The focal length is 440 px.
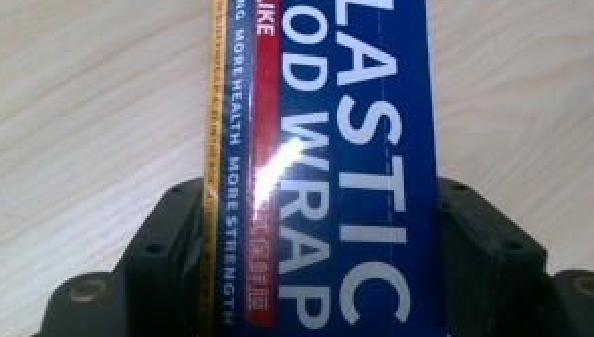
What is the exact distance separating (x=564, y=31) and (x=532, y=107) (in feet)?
0.15

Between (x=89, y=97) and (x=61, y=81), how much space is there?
0.050 feet

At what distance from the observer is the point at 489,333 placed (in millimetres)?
74

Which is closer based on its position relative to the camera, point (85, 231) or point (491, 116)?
point (85, 231)

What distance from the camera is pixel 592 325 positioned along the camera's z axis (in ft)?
0.20

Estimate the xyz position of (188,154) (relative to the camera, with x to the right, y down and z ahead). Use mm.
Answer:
(-50, -6, 201)

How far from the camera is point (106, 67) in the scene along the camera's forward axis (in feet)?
0.66

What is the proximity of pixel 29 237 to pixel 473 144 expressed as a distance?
0.21m

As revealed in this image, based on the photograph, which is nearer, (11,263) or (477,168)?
(11,263)

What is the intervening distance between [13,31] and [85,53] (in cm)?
3.5

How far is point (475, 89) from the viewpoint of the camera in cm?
22.5

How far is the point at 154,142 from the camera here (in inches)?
7.85

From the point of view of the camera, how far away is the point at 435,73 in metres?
0.22

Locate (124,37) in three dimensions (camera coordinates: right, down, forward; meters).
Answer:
(-0.082, -0.062, 0.205)

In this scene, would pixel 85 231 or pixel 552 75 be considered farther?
pixel 552 75

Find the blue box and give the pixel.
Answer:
[330, 204]

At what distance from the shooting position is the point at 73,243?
0.617 ft

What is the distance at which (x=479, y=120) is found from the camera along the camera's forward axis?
0.22 metres
